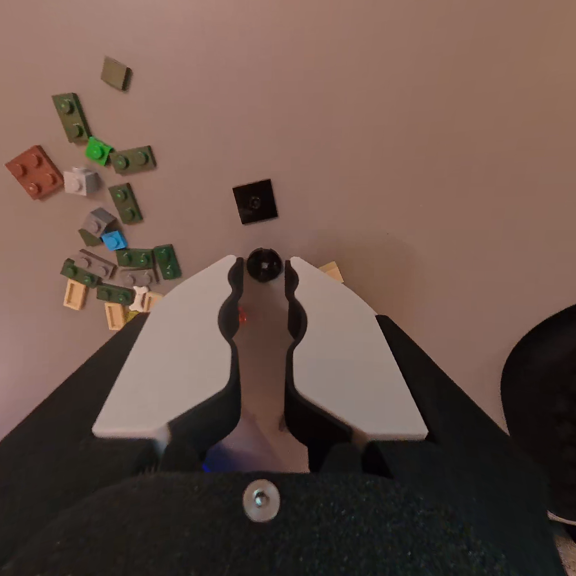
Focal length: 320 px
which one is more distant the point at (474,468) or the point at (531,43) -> The point at (531,43)
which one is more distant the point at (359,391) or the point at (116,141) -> The point at (116,141)
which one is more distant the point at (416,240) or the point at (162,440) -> The point at (416,240)
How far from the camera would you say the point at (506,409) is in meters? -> 0.195 metres
